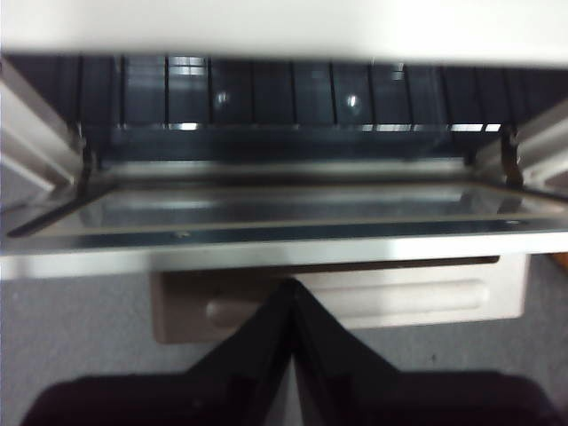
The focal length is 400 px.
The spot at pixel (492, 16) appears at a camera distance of 12 centimeters.
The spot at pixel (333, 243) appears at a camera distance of 14 centimeters.
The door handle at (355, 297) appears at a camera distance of 19 centimeters.
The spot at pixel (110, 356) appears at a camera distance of 28 centimeters.
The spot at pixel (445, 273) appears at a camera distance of 20 centimeters.
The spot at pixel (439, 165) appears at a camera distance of 29 centimeters.
